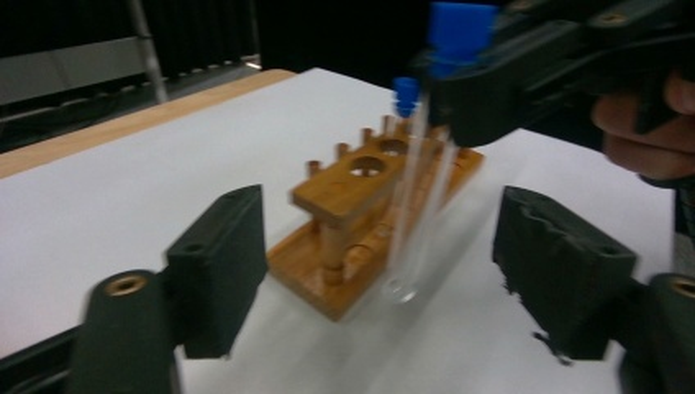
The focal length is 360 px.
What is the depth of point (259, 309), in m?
0.226
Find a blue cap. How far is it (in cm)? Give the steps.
Location: (461, 22)
Edges: (430, 38), (489, 42)
Apparent span = √((489 - 430)² + (42 - 38)²) = 59 px
Real span ≈ 1.6 cm
Depth = focal length × real span / apparent span = 360 × 1.6 / 59 = 9.8 cm
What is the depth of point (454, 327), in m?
0.222
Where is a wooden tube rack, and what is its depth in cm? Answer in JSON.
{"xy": [327, 261], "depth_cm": 21.5}
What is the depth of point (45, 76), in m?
1.350
